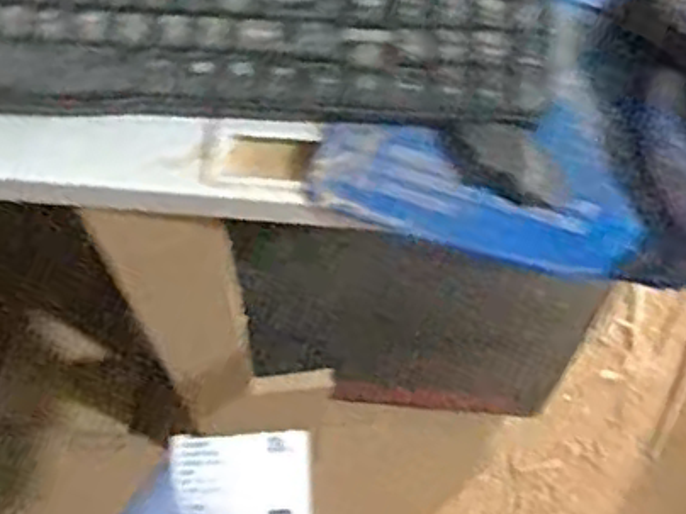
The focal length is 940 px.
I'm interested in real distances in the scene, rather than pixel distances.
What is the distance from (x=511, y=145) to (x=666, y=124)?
7.2 centimetres

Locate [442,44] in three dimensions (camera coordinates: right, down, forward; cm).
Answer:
(4.9, -10.2, 47.8)

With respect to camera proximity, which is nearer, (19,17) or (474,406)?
(19,17)

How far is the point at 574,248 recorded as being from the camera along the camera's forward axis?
1.580 feet

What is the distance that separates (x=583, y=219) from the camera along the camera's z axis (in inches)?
18.42

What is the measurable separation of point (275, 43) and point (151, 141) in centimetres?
7.9

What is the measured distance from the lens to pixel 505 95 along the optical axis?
0.476 metres

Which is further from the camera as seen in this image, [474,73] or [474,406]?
[474,406]

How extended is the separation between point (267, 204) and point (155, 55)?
8.7cm

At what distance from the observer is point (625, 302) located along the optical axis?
1.655 meters

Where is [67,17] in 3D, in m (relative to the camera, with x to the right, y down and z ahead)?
(-0.134, -0.114, 0.475)

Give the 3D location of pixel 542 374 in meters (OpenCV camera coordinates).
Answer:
(0.272, 0.161, 1.273)

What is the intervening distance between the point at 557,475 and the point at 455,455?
18.0cm

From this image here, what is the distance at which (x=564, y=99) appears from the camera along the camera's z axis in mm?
487

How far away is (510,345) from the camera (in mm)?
1224

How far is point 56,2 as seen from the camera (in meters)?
0.479

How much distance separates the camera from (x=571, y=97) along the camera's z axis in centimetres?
48.8

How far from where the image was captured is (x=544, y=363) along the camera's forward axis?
4.113ft

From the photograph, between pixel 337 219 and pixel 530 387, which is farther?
pixel 530 387

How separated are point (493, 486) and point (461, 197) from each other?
112.8cm

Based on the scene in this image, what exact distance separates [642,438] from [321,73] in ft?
4.258
